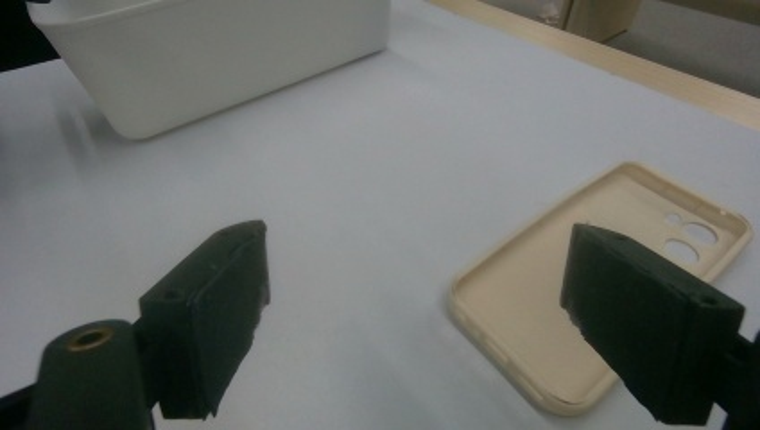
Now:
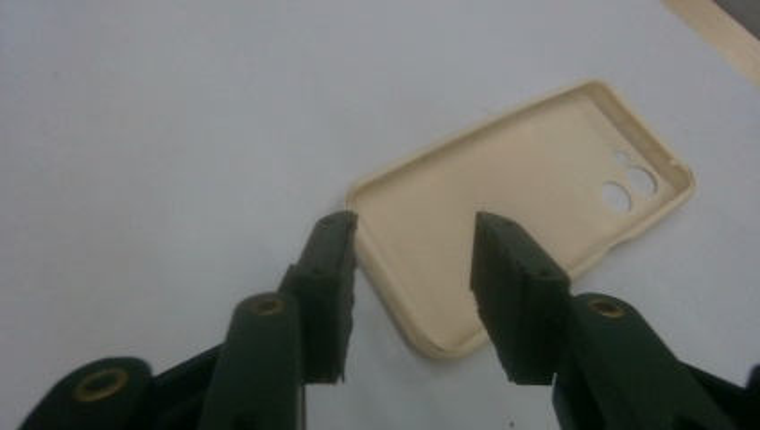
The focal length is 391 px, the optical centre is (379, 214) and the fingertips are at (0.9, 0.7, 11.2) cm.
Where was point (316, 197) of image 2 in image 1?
[419, 303]
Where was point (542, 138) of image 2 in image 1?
[597, 215]
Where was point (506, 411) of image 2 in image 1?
out of view
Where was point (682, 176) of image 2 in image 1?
[736, 222]
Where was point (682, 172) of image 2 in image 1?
[734, 219]
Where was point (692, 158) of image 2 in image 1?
[739, 206]
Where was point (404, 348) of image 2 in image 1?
[532, 410]
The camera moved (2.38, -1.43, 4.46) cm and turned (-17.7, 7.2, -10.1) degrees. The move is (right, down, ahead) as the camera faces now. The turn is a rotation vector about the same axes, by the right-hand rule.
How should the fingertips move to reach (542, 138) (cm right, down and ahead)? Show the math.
Same point in image 1: (597, 215)
Lens distortion: small
Without the rotation = (597, 215) rotated by (17.7, -7.2, 10.1) degrees = (549, 129)
Shift in y = 129 − 138 = -9 px, too small to triangulate
Estimated depth ≈ 20.3 cm
Right of the camera = (x − centre x) × depth / focal length = (542 − 379) × 20.3 / 391 = 8.5 cm
Down from the camera = (y − centre y) × depth / focal length = (138 − 214) × 20.3 / 391 = -3.9 cm
From the fingertips = (right, down, depth) − fingertips = (8.5, -3.9, 20.3) − (0.9, 0.7, 11.2) = (7.6, -4.6, 9.1) cm
Would closing now pinch that exact spot? no
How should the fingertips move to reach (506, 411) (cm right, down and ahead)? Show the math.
Same point in image 1: out of view, so can't triangulate
Estimated depth ≈ 14.6 cm
Right of the camera = (x − centre x) × depth / focal length = (506 − 379) × 14.6 / 391 = 4.7 cm
Down from the camera = (y − centre y) × depth / focal length = (411 − 214) × 14.6 / 391 = 7.4 cm
From the fingertips = (right, down, depth) − fingertips = (4.7, 7.4, 14.6) − (0.9, 0.7, 11.2) = (3.8, 6.7, 3.4) cm
Would closing now pinch that exact spot? no
